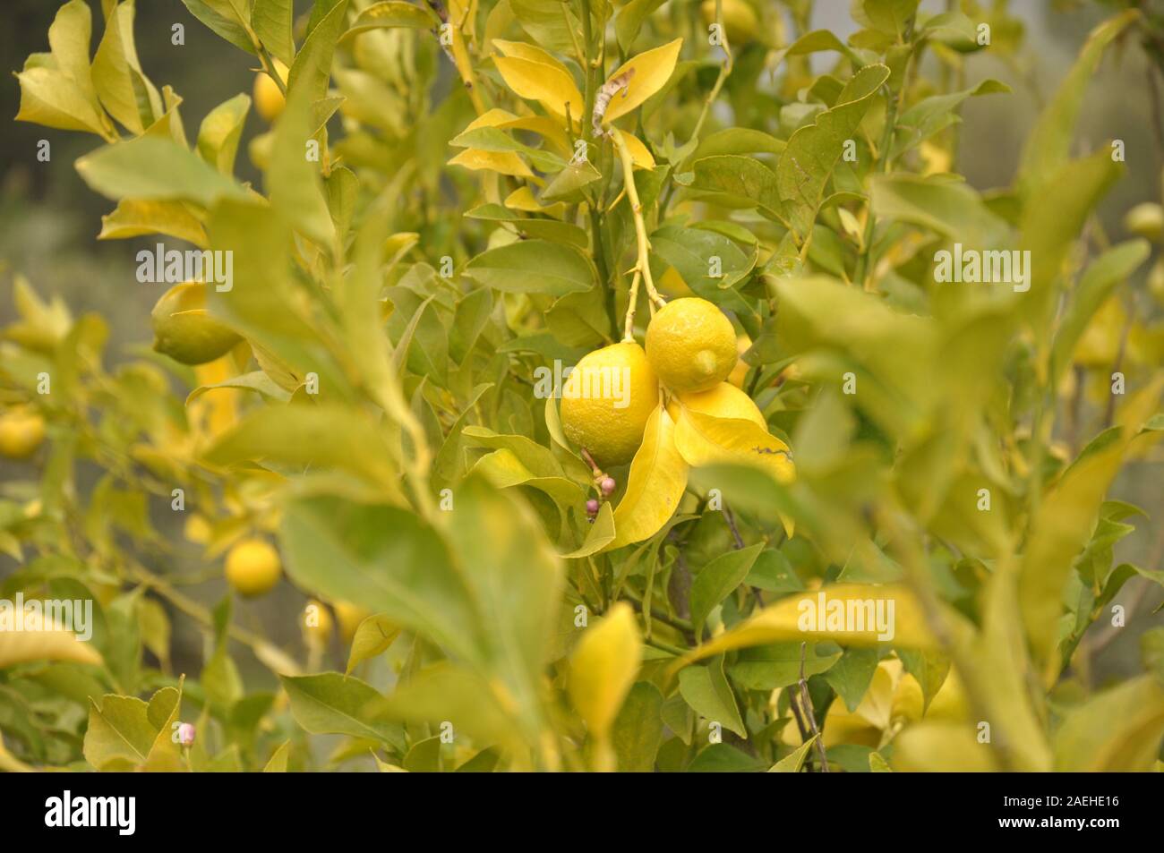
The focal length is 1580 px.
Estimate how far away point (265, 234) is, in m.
0.592
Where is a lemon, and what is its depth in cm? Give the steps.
Location: (610, 402)
Edge pixels: (597, 462), (624, 341)
Span in the image = √((624 - 597)² + (462 - 341)²) = 124 px
Real span ≈ 6.3 cm
Distance from the camera = focal length × real span / span in the image = 1580 × 6.3 / 124 = 80.3 cm
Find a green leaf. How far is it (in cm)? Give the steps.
Location: (310, 441)
Edge pixels: (221, 437), (391, 453)
Span in the image = √((391 - 221)² + (453 - 437)²) = 171 px
Real span ≈ 6.3 cm
Distance from the camera = focal length × real span / span in the image = 1580 × 6.3 / 171 = 58.2 cm
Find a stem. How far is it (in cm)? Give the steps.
Location: (638, 231)
Edge pixels: (615, 128), (652, 312)
Span in the image = √((652 - 615)² + (312 - 128)²) = 188 px
Real span ≈ 9.8 cm
Distance from the camera = focal length × real span / span in the image = 1580 × 9.8 / 188 = 82.4 cm
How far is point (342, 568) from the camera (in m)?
0.580
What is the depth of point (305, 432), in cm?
58.4
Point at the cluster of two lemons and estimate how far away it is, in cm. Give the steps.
Location: (663, 360)
Edge pixels: (563, 430), (733, 336)
Span in the image = √((733 - 563)² + (430 - 336)²) = 194 px
Real span ≈ 9.8 cm
Distance from the camera = focal length × real span / span in the image = 1580 × 9.8 / 194 = 79.8 cm
